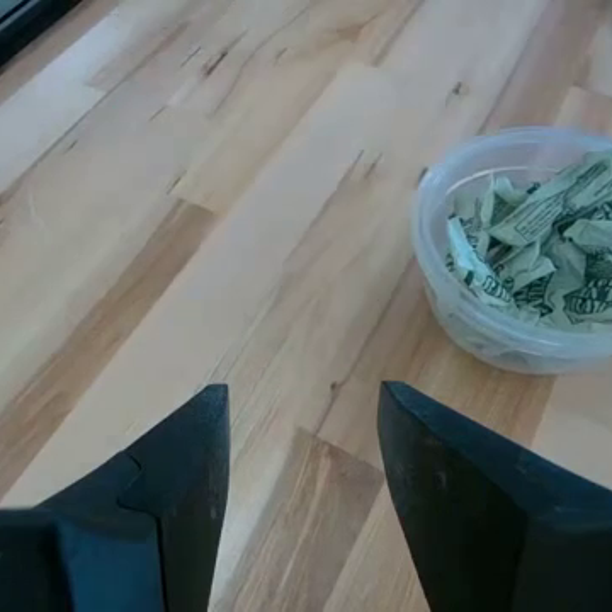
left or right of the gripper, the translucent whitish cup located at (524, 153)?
Confirmed: right.
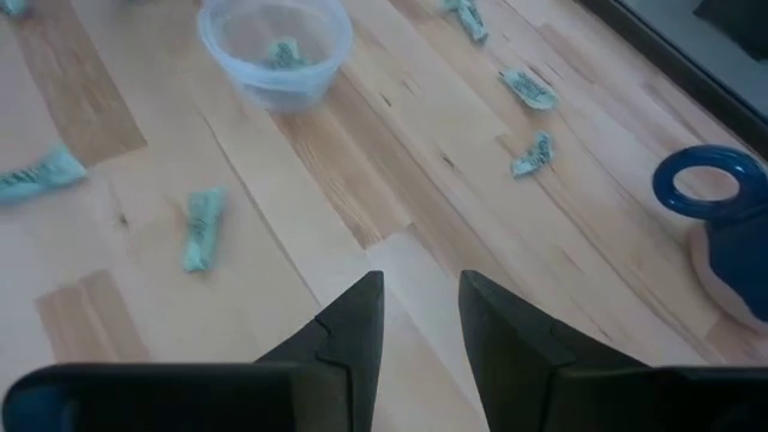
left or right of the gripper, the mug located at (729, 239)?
Confirmed: right.
